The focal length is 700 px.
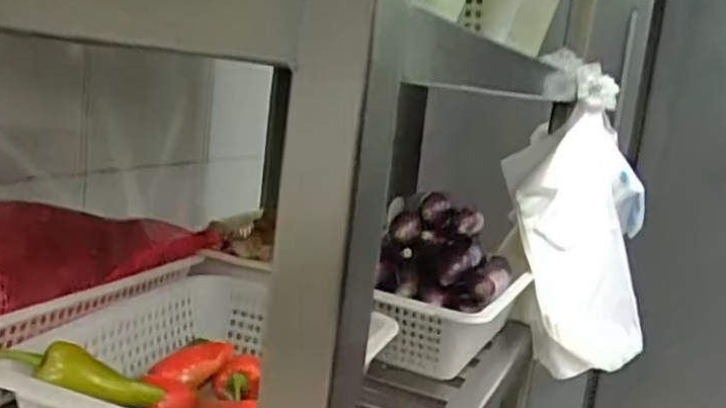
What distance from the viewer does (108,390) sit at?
1.732 ft

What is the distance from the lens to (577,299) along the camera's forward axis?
0.969 meters

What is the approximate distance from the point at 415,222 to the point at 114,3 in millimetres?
431

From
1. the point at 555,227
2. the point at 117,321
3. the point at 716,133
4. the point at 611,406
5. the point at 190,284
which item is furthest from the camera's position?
the point at 611,406

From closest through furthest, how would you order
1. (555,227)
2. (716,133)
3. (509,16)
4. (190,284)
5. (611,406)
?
1. (190,284)
2. (509,16)
3. (555,227)
4. (716,133)
5. (611,406)

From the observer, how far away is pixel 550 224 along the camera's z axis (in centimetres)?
95.2

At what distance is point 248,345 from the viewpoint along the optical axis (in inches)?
29.13

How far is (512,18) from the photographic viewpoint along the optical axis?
0.804m

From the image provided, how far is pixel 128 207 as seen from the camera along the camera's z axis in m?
1.105

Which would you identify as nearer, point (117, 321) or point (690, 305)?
point (117, 321)

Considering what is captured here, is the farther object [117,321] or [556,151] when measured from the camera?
[556,151]

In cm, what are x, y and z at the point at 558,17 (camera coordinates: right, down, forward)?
(28.6, -27.2, 102.6)

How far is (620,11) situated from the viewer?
1.652 m

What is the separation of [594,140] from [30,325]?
0.761 m

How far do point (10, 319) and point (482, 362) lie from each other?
53.7 cm

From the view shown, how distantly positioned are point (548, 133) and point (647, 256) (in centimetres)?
70.4

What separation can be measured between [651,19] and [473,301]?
1.186 meters

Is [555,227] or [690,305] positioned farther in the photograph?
[690,305]

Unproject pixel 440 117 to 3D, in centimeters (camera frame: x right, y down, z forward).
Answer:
(10.6, -11.7, 95.7)

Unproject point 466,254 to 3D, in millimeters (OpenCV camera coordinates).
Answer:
(124, 61, 841)

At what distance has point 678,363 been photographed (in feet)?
5.664

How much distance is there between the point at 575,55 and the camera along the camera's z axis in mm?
1000

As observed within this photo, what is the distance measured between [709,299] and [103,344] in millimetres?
1483
